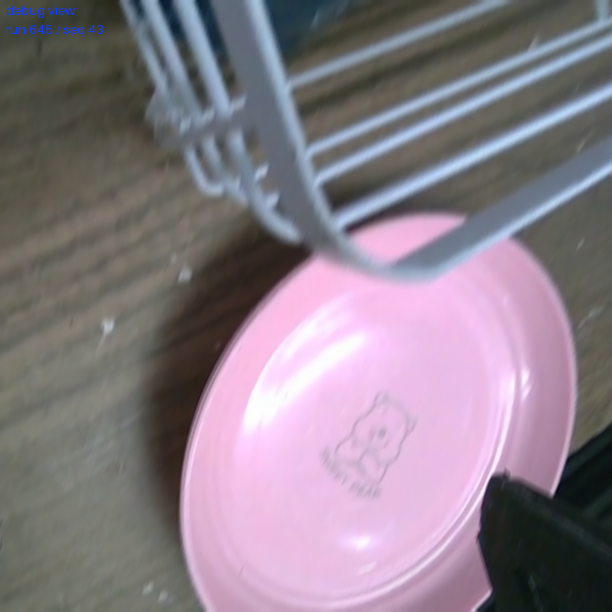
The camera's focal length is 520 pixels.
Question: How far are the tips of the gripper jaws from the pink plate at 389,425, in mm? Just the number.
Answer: 157

